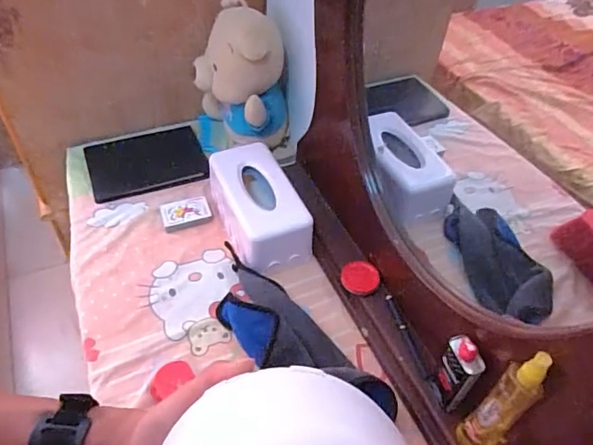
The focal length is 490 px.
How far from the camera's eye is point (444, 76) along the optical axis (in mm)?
1785

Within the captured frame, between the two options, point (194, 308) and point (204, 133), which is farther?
point (204, 133)

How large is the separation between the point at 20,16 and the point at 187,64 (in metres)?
0.30

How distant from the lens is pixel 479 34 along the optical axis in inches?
72.96

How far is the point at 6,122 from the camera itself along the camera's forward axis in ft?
3.32

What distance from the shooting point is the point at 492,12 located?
1.92m

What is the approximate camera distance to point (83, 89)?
101.3 centimetres

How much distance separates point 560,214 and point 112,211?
0.88m

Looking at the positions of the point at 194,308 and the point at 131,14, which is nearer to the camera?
the point at 194,308

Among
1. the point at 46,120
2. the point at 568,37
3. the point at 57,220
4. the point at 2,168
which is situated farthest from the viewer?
the point at 2,168

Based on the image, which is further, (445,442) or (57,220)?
(57,220)

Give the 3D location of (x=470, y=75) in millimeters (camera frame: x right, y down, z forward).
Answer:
(626, -529, 1764)

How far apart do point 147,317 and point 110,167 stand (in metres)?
0.37

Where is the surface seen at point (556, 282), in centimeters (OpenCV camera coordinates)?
(45.7, 10.5, 86.3)

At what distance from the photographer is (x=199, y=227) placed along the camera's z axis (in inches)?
36.85

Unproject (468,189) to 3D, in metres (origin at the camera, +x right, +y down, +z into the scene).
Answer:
(0.364, -0.071, 1.039)

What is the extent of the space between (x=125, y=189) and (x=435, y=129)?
701 millimetres

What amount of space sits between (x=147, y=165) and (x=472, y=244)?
67.3 centimetres

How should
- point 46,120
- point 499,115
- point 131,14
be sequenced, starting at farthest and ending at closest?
point 499,115 > point 46,120 > point 131,14

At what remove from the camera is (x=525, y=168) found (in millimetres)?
1066

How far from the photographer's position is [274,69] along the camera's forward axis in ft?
2.98

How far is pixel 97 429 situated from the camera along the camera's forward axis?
13.33 inches

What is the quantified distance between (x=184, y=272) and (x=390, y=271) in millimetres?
358
